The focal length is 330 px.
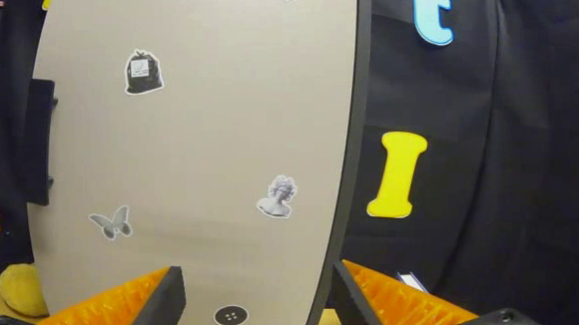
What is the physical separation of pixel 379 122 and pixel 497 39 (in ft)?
1.87

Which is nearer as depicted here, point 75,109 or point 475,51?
point 75,109

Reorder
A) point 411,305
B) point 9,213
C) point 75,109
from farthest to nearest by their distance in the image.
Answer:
1. point 9,213
2. point 75,109
3. point 411,305

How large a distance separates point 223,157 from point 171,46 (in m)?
0.13

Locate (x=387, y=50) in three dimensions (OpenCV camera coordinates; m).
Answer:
(0.289, -0.352, 0.833)

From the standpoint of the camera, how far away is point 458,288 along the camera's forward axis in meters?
0.87

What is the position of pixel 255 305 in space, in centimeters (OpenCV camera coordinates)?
(-3.3, 18.1, 32.1)

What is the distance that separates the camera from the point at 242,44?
27.6 cm

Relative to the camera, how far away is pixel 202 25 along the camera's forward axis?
0.27 m

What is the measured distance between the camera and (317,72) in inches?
11.31

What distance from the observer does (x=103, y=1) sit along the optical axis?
247mm

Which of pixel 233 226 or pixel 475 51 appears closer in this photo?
pixel 233 226

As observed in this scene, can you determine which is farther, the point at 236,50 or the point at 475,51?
the point at 475,51

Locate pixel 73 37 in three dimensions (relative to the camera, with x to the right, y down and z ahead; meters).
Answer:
(-0.219, -0.140, 0.248)

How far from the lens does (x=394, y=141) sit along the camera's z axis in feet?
2.84

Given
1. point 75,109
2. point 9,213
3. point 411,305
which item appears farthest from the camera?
point 9,213

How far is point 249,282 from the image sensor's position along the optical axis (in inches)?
12.38

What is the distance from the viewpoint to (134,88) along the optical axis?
0.877 feet

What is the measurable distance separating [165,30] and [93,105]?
0.359ft

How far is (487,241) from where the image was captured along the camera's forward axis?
0.83m

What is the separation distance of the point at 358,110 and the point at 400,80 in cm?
63.7

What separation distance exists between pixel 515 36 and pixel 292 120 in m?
0.99

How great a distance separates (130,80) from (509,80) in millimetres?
1044
